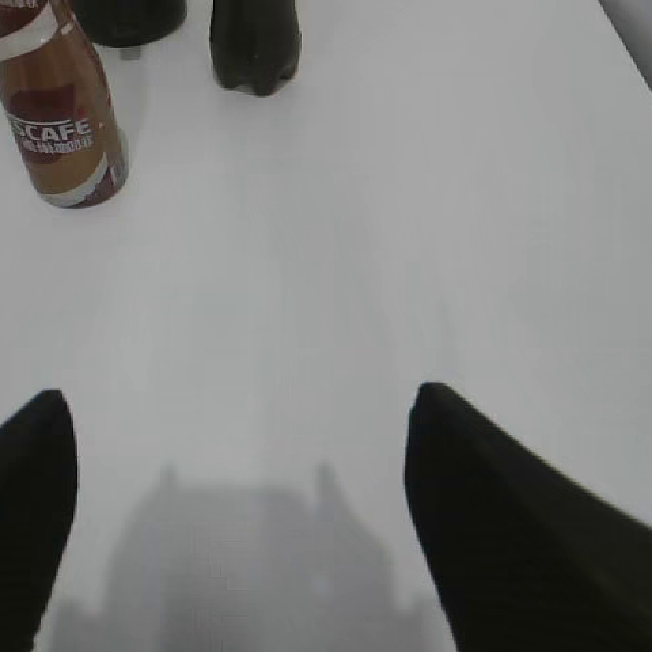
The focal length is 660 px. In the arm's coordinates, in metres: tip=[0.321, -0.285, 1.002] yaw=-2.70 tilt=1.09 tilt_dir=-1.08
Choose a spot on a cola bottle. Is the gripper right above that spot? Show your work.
Cola bottle: pixel (254, 33)
Spot straight below the gripper: (273, 628)
Offset right in the picture ≈ 0.003 m
Offset up in the picture ≈ 0.303 m
Picture right, in the arm's axes = (cos(yaw), sin(yaw)) = (cos(-2.70), sin(-2.70)) = (-0.904, -0.427)
Picture up, in the arm's axes = (-sin(yaw), cos(yaw)) = (0.427, -0.904)
Move = offset right × picture right + offset up × picture up = 0.003 × (-0.904, -0.427) + 0.303 × (0.427, -0.904) = (0.127, -0.275) m
Goal = tip + move = (0.321, -0.285) + (0.127, -0.275) = (0.448, -0.560) m
Length of the move = √(0.127² + (-0.275)²) = 0.303 m
Lined up (within 0.02 m)? 0.303 ≥ 0.02, so no
